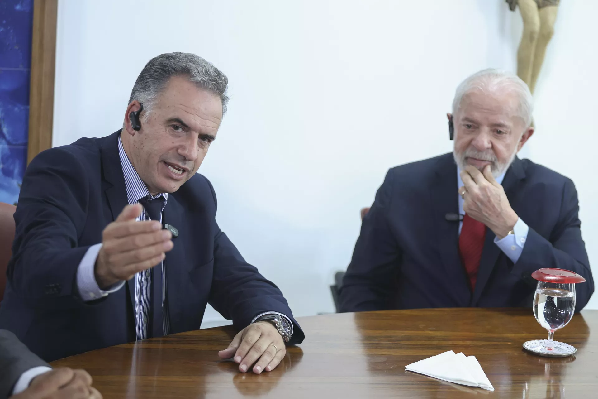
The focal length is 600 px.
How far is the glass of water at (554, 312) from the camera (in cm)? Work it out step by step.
Edge pixels: (559, 268), (548, 356)
Real size ≈ 21.7 cm
Size in pixels = √((559 − 548)² + (356 − 268)²) = 89 px
Depth = focal length × real size / size in pixels = 600 × 21.7 / 89 = 146.3 cm
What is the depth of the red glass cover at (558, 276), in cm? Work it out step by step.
Edge pixels: (531, 274), (584, 278)
Real size ≈ 13.3 cm
Size in pixels = √((584 − 531)² + (278 − 274)²) = 53 px
Depth = focal length × real size / size in pixels = 600 × 13.3 / 53 = 150.6 cm
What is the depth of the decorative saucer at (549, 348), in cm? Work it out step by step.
Edge pixels: (522, 345), (576, 350)
Real size ≈ 13.4 cm
Size in pixels = √((576 − 522)² + (350 − 345)²) = 54 px
Depth = focal length × real size / size in pixels = 600 × 13.4 / 54 = 148.9 cm
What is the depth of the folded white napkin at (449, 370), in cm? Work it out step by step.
Edge pixels: (405, 368), (494, 388)
Real size ≈ 19.9 cm
Size in pixels = √((494 − 405)² + (388 − 368)²) = 91 px
Depth = focal length × real size / size in pixels = 600 × 19.9 / 91 = 131.2 cm
